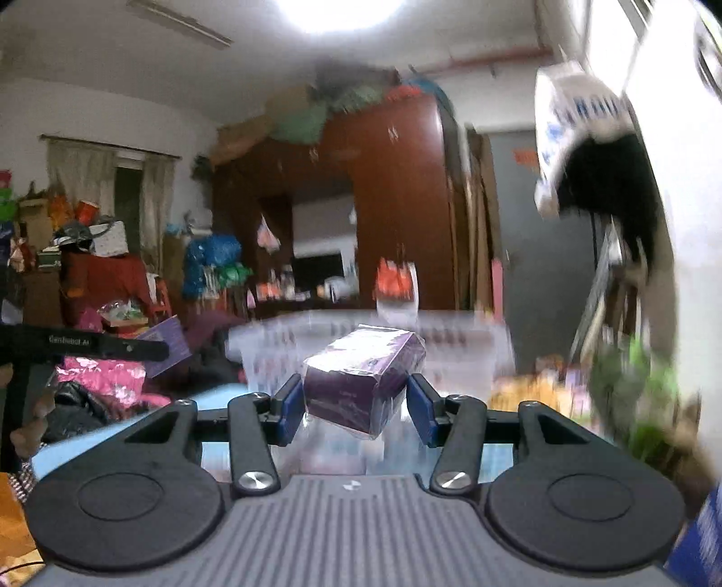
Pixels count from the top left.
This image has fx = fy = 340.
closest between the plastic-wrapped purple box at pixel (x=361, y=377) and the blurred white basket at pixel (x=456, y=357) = The plastic-wrapped purple box.
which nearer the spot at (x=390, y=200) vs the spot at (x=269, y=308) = The spot at (x=390, y=200).
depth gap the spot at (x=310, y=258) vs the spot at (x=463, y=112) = 0.61m.
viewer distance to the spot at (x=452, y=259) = 2.29m.
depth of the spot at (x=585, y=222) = 2.05m.
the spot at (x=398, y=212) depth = 2.46m.
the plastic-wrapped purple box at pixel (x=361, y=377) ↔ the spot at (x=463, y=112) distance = 3.18m.
